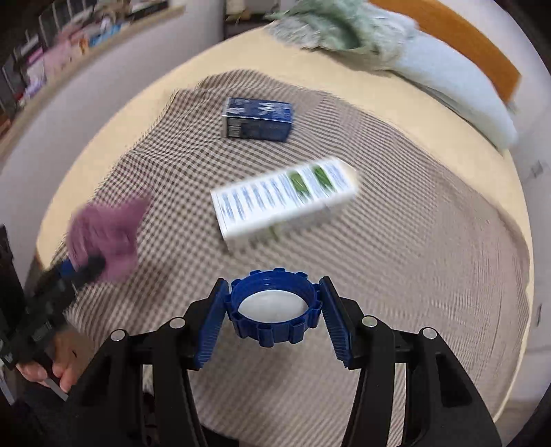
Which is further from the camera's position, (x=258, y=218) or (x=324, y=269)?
(x=324, y=269)

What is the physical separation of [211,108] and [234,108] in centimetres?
10.7

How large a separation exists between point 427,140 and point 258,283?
66.6 cm

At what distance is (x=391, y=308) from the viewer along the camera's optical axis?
0.293m

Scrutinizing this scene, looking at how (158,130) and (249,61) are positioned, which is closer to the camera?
(158,130)

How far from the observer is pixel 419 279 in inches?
12.45

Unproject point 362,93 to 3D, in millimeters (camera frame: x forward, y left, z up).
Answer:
(524, -280, 423)

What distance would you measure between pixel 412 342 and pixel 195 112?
1.651 ft

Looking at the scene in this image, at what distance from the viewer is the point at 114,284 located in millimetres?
265

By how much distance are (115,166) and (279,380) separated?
0.499m

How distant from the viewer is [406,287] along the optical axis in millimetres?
308

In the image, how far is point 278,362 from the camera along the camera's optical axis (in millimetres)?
250

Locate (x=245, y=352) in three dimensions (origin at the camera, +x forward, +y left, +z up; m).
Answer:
(0.250, 0.038, -0.168)

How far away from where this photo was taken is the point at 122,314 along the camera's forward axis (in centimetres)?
25.0

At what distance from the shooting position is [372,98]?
1.711 feet

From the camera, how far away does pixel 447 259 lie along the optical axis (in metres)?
0.336

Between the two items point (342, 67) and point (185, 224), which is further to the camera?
point (342, 67)

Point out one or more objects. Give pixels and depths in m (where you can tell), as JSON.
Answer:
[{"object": "checked blanket", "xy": [413, 258], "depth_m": 0.330}, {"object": "blue box", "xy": [258, 119], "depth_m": 0.330}, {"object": "white box", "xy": [282, 199], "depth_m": 0.260}, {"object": "smooth hard blue plastic lid", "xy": [276, 311]}]
